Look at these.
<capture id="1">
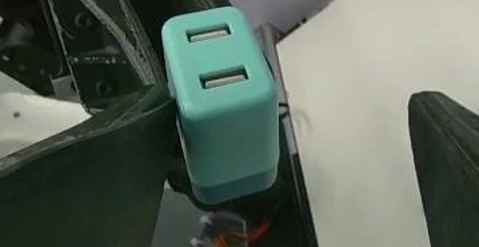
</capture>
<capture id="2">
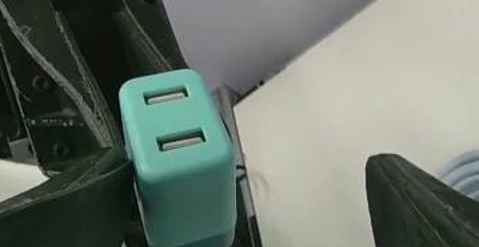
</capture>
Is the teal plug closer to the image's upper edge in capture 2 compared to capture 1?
no
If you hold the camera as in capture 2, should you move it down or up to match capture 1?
down
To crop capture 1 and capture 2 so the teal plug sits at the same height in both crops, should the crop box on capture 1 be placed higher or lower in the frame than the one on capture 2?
higher
